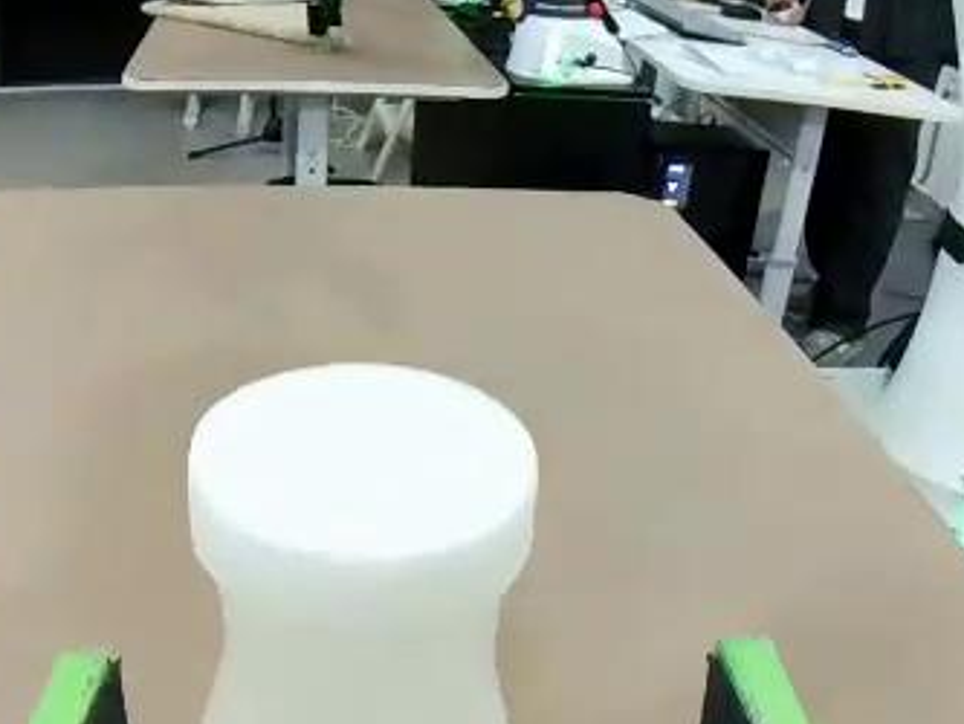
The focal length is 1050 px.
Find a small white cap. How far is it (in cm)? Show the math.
Position in the image: (343, 479)
Edge pixels: (189, 490), (534, 490)
Size in the image = 534 - 189 = 345 px
True size ≈ 4.9 cm
Distance = focal length · true size / size in the image = 1050 · 4.9 / 345 = 14.9 cm
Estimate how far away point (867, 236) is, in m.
2.409
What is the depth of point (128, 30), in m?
4.325
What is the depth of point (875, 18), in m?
2.108
